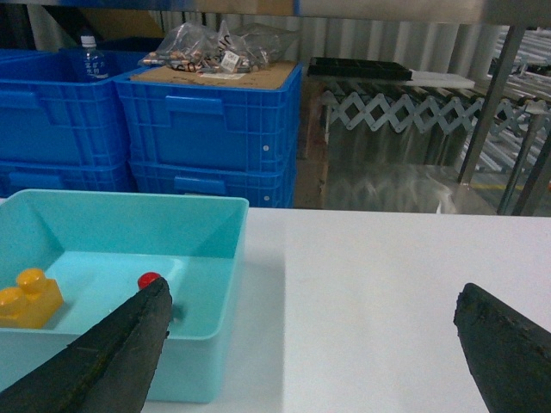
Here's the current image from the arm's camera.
Operator: Along the approach vector, what's the offset from the TCP to the blue box @ (215, 284)? Measure in inches. No need to be exact. Digits only.
Robot: 11
Operator: To get my fingers lined up with the blue box @ (215, 284), which way and how far do I move sideways? Measure in inches. No need to be exact.
Robot: left by 4
